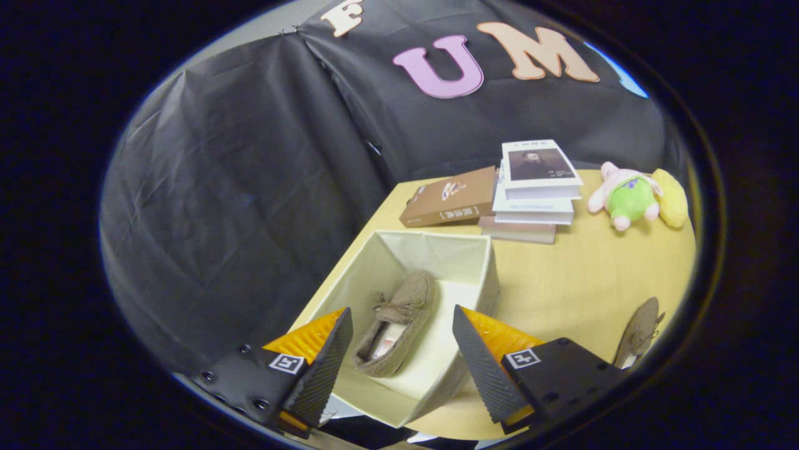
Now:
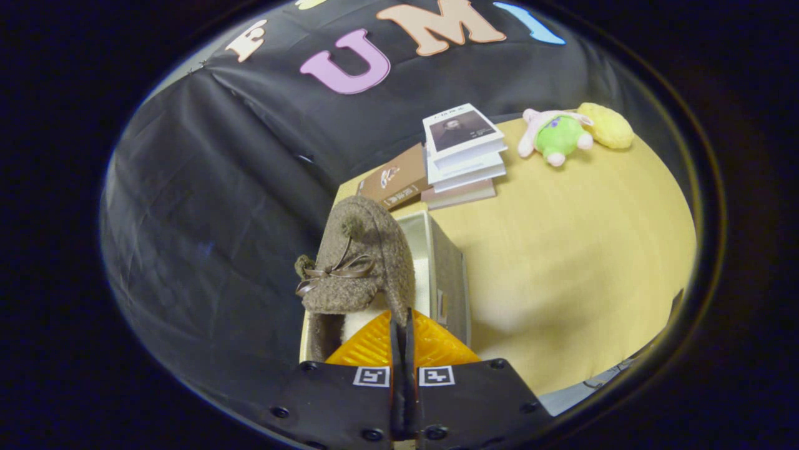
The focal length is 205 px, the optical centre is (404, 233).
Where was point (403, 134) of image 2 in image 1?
[477, 152]
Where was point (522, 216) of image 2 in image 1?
[570, 272]
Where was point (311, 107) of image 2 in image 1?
[396, 98]
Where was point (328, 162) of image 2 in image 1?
[394, 158]
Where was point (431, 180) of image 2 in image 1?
[495, 207]
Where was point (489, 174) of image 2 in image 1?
[554, 220]
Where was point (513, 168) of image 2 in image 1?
[578, 220]
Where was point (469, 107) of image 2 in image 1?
[553, 144]
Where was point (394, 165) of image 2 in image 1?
[461, 181]
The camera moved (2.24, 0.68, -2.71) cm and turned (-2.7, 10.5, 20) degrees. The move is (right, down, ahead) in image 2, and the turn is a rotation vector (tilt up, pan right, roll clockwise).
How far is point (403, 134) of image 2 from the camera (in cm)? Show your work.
In image 1: (477, 152)
Lens distortion: too large to triangulate
Depth ~ 76.8 cm
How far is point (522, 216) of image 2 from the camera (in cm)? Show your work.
In image 1: (570, 272)
Lens distortion: too large to triangulate
Depth ~ 36.1 cm
